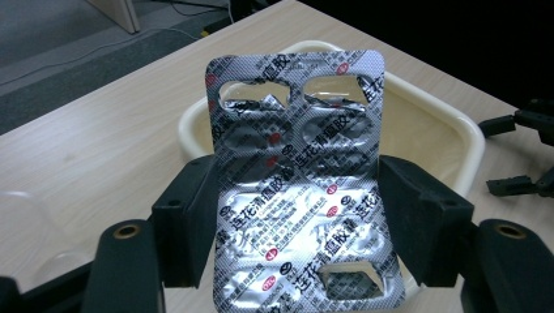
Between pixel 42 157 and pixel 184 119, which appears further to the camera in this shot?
pixel 42 157

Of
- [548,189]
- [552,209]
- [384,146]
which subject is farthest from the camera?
[552,209]

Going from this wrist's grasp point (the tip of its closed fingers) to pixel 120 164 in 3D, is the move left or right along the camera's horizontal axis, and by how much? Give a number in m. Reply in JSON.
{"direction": "left", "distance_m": 0.188}

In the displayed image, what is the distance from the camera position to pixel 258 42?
49.1 centimetres

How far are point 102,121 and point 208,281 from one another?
246mm

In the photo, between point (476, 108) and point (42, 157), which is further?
point (476, 108)

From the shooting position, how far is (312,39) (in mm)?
512

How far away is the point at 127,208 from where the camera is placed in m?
0.29

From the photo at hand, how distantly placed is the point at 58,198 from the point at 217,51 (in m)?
0.31

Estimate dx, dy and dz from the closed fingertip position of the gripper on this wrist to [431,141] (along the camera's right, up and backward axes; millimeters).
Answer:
(112, 18, -109)

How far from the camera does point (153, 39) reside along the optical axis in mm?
1543

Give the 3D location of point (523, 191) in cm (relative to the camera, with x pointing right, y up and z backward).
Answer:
(27.4, -3.9, -31.0)

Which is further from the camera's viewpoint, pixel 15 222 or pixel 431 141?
pixel 15 222

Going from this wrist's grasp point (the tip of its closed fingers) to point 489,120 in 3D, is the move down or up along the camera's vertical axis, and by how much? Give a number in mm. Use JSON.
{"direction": "up", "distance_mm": 54}

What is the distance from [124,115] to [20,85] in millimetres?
1329

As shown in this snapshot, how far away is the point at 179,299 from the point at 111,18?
186.2cm

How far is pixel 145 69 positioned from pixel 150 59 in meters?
1.17

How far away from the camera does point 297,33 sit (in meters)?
0.52

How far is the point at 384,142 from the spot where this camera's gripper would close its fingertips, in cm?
16.8

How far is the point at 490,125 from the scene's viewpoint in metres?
0.37

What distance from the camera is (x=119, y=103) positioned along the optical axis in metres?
0.38

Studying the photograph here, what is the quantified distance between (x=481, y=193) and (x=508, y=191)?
29mm

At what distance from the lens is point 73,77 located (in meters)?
1.32

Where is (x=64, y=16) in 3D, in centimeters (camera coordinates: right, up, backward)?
(-120.8, 80.2, -160.6)

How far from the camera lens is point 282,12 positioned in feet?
1.84

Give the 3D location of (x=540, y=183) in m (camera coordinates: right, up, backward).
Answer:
(0.280, -0.029, -0.297)

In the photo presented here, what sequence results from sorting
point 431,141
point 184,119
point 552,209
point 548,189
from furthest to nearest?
1. point 552,209
2. point 548,189
3. point 431,141
4. point 184,119
